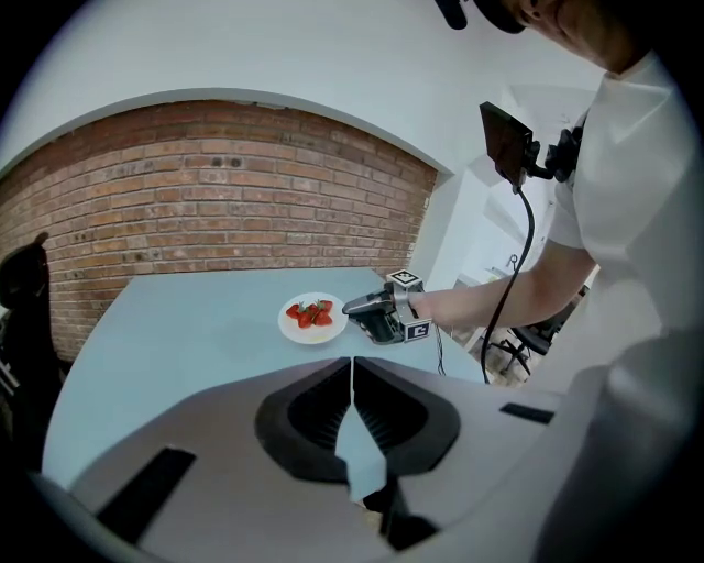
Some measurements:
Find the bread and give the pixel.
No bread visible.
